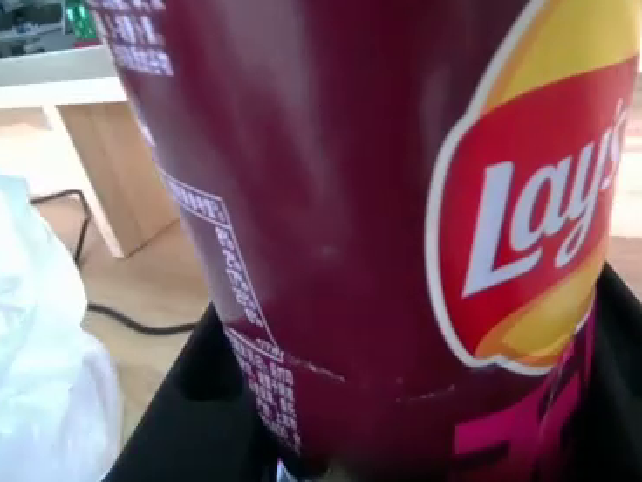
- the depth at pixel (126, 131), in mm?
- 581 mm
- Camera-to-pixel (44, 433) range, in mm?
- 255 mm
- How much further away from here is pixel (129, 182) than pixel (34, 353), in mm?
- 310 mm
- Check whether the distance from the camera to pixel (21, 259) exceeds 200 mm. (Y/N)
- Y
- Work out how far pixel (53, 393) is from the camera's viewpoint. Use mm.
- 264 mm
